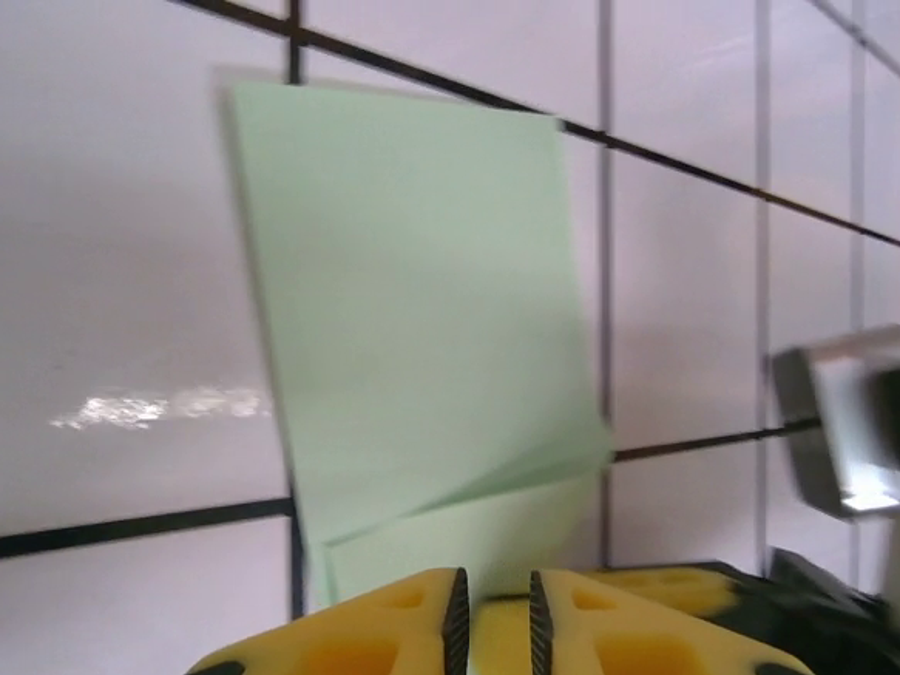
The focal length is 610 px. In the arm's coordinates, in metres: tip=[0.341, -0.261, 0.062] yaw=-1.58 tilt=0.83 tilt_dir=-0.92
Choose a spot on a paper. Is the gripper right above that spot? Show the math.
Paper: pixel (434, 342)
Where the gripper would land: (337, 529)
Error right in the image ≈ 0.026 m
Error up in the image ≈ 0.043 m
Image right, in the arm's axes = (cos(yaw), sin(yaw)) = (cos(-1.58), sin(-1.58)) = (-0.009, -1.000)
Image up, in the arm's axes = (-sin(yaw), cos(yaw)) = (1.000, -0.009)
Move = error right × image right + error up × image up = 0.026 × (-0.009, -1.000) + 0.043 × (1.000, -0.009) = (0.043, -0.026) m
New position = tip + move = (0.341, -0.261) + (0.043, -0.026) = (0.384, -0.287) m
Distance to move = √(0.043² + (-0.026)²) = 0.050 m
Lined up (within 0.02 m)? 0.050 ≥ 0.02, so no
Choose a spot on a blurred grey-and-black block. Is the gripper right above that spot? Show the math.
Blurred grey-and-black block: pixel (872, 440)
Where the gripper would land: (337, 529)
Error right in the image ≈ 0.085 m
Error up in the image ≈ 0.020 m
Image right, in the arm's axes = (cos(yaw), sin(yaw)) = (cos(-1.58), sin(-1.58)) = (-0.009, -1.000)
Image up, in the arm's axes = (-sin(yaw), cos(yaw)) = (1.000, -0.009)
Move = error right × image right + error up × image up = 0.085 × (-0.009, -1.000) + 0.020 × (1.000, -0.009) = (0.019, -0.085) m
New position = tip + move = (0.341, -0.261) + (0.019, -0.085) = (0.360, -0.346) m
Distance to move = √(0.019² + (-0.085)²) = 0.087 m
Lined up (within 0.02 m)? 0.087 ≥ 0.02, so no
